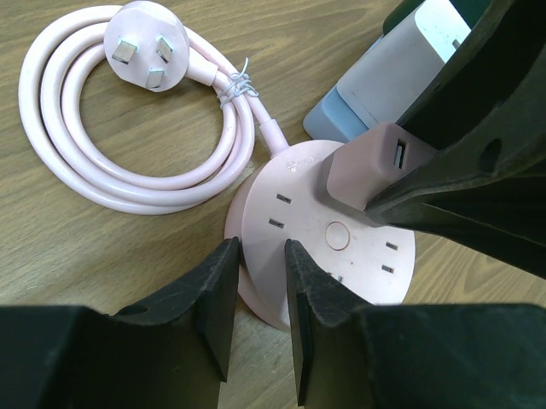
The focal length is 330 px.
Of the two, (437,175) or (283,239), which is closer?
(437,175)

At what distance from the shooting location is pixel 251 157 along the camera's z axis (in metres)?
0.19

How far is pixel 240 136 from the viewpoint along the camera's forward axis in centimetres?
18.4

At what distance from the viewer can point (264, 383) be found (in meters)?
0.17

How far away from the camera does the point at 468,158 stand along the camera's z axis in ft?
0.27

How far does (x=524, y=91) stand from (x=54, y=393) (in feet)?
0.30

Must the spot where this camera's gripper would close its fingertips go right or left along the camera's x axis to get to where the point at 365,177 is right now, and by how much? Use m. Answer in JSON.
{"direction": "right", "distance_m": 0.041}

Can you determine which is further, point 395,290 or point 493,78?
point 395,290

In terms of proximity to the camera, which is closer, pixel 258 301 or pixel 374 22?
pixel 258 301

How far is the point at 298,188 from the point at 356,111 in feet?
0.20

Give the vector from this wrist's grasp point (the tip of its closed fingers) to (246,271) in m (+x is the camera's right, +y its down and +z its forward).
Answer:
(-0.007, 0.012, 0.001)

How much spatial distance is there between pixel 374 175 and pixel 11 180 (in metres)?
0.15

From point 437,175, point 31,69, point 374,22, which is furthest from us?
point 374,22

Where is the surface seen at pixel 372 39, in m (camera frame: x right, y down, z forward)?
(0.071, -0.125, 0.244)

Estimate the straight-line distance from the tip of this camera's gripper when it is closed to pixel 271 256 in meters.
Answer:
0.008

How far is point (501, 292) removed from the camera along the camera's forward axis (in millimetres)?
247

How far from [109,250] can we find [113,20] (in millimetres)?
101

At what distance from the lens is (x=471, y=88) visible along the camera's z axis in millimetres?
107

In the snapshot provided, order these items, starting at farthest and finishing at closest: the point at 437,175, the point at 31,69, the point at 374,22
the point at 374,22 → the point at 31,69 → the point at 437,175

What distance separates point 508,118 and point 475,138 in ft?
0.04

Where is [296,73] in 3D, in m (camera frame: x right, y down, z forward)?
(0.013, -0.086, 0.210)

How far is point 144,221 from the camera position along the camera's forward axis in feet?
0.52

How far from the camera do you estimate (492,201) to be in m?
0.10

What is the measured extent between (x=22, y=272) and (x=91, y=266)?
0.99 inches

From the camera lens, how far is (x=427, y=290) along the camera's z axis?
219 millimetres

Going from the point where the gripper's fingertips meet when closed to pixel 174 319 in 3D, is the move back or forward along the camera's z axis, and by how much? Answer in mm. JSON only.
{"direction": "back", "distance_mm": 79}

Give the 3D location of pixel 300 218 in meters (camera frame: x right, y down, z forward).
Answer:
(0.012, 0.004, 0.163)
